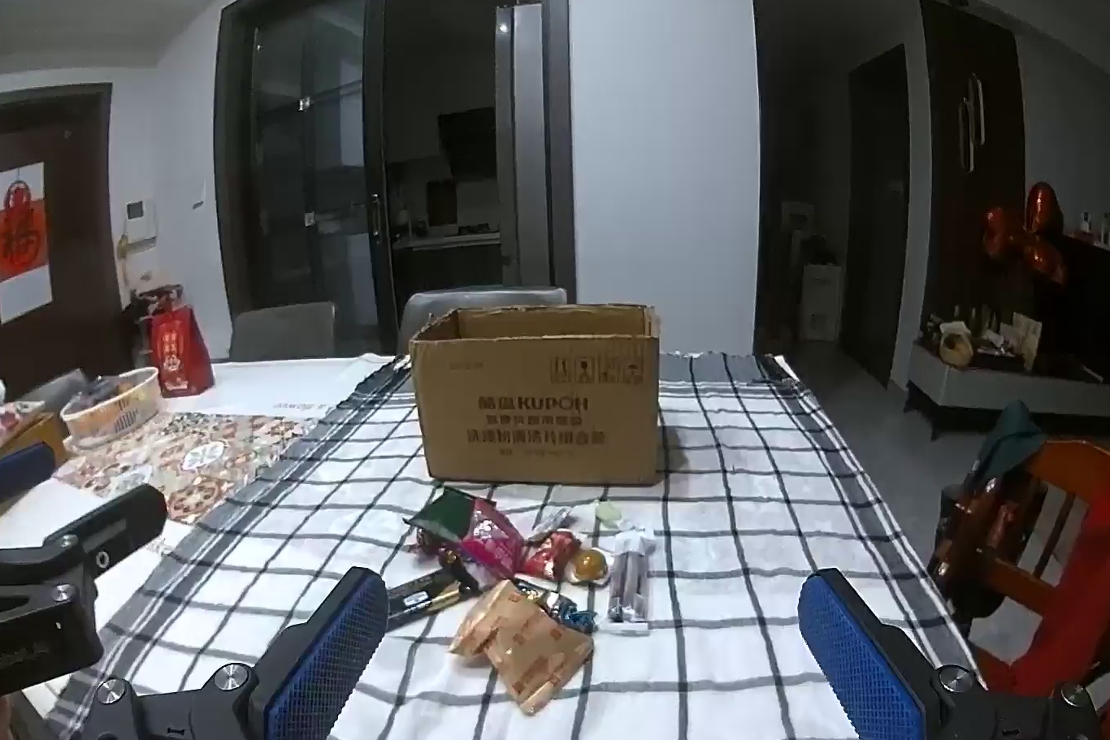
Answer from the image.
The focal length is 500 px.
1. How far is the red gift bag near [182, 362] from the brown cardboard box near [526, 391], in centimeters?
I get 87 centimeters.
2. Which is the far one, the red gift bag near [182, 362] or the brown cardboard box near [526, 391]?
The more distant is the red gift bag.
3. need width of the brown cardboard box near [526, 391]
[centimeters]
I'd estimate 23 centimeters.
